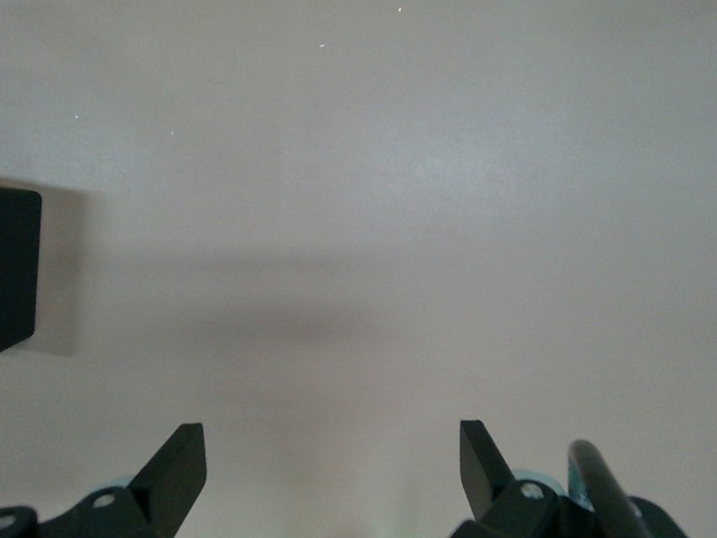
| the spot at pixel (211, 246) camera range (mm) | 631 |
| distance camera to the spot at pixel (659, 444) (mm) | 651 |
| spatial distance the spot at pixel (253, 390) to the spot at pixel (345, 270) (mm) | 234 |
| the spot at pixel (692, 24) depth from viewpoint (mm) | 561 |
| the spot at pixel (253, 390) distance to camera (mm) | 662 |
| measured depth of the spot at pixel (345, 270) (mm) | 628 |
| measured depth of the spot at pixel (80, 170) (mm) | 621 |
